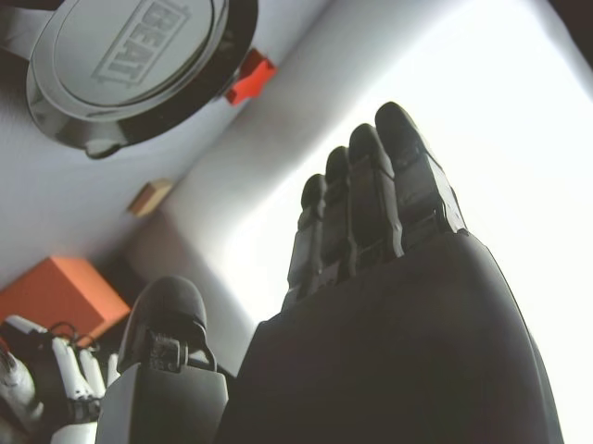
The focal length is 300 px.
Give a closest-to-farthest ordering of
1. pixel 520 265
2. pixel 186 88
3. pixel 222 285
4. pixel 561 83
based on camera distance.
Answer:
pixel 186 88
pixel 561 83
pixel 520 265
pixel 222 285

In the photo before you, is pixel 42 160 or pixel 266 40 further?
pixel 266 40

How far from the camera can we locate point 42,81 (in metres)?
0.156

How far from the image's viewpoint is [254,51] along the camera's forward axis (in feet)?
0.931

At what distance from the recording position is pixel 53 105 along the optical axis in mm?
170

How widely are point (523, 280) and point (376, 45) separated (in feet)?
1.154

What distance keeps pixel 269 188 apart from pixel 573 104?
0.362 metres

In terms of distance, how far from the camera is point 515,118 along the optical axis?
0.334 m

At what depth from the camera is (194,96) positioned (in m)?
0.255

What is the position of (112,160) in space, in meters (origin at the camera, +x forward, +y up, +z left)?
(0.274, 0.068, 0.184)

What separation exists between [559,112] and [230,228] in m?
0.435

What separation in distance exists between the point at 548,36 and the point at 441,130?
0.129 meters

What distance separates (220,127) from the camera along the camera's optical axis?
1.250 feet

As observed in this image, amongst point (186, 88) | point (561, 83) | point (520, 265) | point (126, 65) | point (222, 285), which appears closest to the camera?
point (126, 65)

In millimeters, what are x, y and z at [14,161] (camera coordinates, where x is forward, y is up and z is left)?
(193, 49, 196)

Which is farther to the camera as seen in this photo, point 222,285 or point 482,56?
point 222,285

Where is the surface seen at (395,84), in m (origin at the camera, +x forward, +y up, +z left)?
(0.343, 0.171, -0.088)

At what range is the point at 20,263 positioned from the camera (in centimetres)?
30.1

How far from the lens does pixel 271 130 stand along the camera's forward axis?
0.391m

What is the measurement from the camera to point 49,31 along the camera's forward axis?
13.8 centimetres

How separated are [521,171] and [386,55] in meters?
0.204

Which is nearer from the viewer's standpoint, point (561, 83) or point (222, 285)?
point (561, 83)

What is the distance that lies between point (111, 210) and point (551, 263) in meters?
0.549
